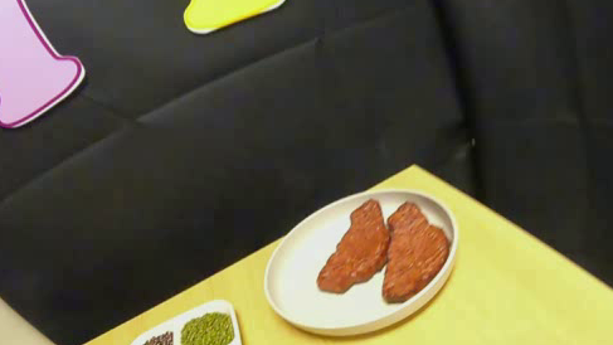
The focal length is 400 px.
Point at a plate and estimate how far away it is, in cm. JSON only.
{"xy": [334, 315], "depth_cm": 36.6}
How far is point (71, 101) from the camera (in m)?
0.465
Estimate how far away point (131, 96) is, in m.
0.504
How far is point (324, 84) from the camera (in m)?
0.625
